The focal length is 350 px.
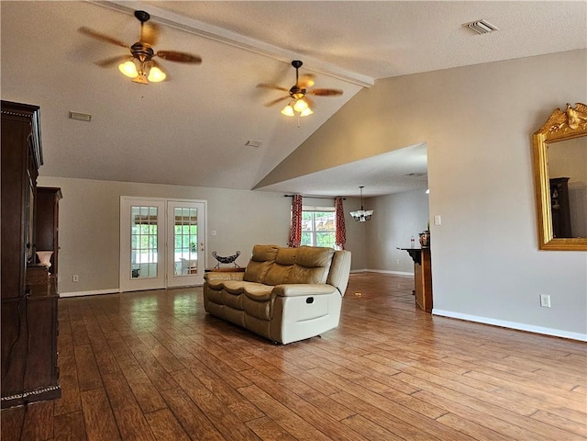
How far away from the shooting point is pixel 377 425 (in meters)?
1.86

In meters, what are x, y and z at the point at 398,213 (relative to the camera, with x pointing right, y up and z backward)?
(2.93, 0.19, -9.66)

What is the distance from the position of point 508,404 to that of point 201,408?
1.85 m

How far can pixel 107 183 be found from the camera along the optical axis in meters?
6.96

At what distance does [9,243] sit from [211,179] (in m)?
5.53

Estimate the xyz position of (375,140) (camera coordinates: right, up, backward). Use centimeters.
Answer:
(123, 121, -520)

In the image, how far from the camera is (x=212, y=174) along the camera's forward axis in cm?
737

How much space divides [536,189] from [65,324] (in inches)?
219

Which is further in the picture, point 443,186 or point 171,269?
point 171,269

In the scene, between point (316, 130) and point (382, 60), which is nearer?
point (382, 60)

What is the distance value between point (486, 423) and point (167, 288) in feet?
22.1

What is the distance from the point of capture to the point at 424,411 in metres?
2.01

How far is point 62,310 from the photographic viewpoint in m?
5.20

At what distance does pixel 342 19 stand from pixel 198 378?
3.28 m

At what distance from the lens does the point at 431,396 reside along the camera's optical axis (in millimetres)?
2201

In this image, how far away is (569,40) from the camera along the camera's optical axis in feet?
10.5

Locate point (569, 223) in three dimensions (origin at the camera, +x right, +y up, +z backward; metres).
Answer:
(2.70, -0.03, -3.39)

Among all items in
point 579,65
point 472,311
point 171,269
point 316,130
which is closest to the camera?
point 579,65

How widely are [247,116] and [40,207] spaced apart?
10.7ft

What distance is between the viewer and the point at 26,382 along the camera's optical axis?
221 centimetres

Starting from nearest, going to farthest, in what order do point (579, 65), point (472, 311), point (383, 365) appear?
point (383, 365) < point (579, 65) < point (472, 311)

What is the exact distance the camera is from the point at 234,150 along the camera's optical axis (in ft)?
21.4

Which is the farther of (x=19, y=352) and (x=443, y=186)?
(x=443, y=186)
